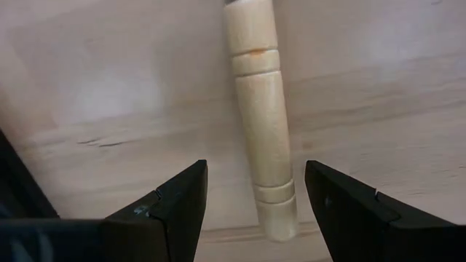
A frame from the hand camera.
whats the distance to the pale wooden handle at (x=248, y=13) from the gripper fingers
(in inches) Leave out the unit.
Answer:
2.7
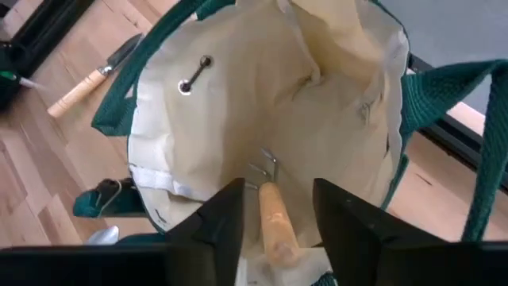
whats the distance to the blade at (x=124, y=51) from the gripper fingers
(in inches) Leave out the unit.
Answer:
14.3
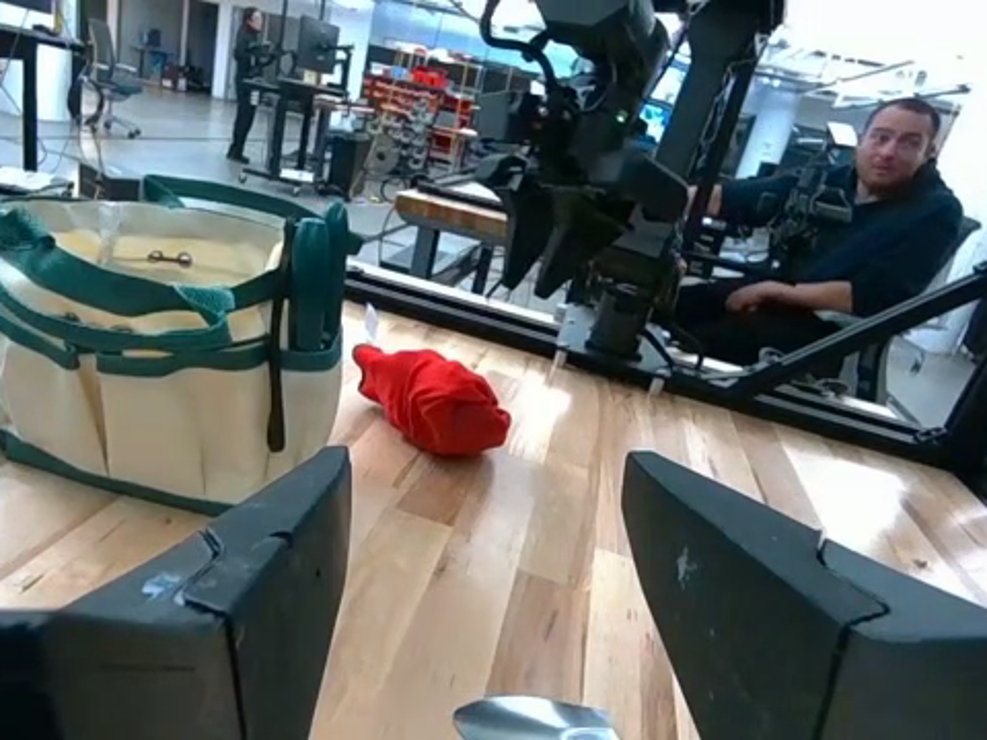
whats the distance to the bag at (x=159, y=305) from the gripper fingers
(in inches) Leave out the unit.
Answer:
9.6
